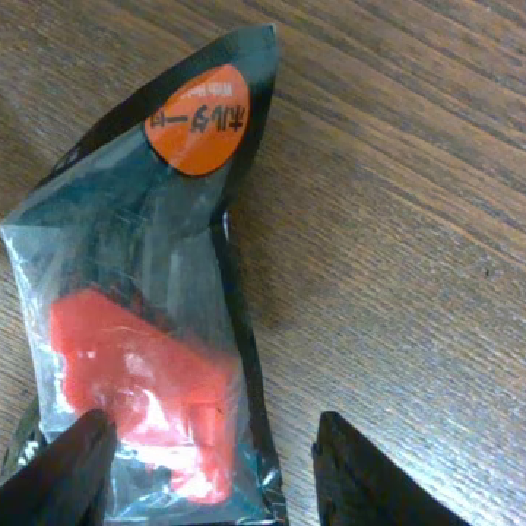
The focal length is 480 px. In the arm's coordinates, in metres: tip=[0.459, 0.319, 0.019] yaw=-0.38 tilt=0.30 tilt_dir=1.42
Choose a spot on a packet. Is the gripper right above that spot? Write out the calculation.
Packet: pixel (116, 231)
Going straight down, the gripper lands at: (209, 433)
Offset right in the picture ≈ -0.019 m
Offset up in the picture ≈ 0.041 m
Picture right, in the arm's axes = (cos(yaw), sin(yaw)) = (cos(-0.38), sin(-0.38)) = (0.929, -0.371)
Picture up, in the arm's axes = (-sin(yaw), cos(yaw)) = (0.371, 0.929)
Move = offset right * picture right + offset up * picture up = -0.019 * (0.929, -0.371) + 0.041 * (0.371, 0.929) = (-0.002, 0.045) m
Goal = tip + move = (0.459, 0.319) + (-0.002, 0.045) = (0.457, 0.364) m
Distance to move = sqrt((-0.002)^2 + 0.045^2) = 0.045 m
Lined up (within 0.02 m)? 0.045 >= 0.02, so no
